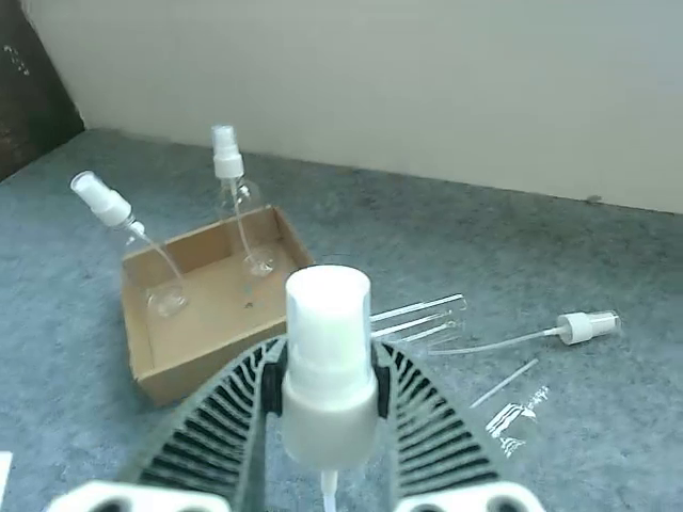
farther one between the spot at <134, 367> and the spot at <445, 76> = The spot at <445, 76>
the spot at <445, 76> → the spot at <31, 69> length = 56.6cm
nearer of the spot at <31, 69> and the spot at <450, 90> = The spot at <450, 90>
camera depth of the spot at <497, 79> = 44.9cm
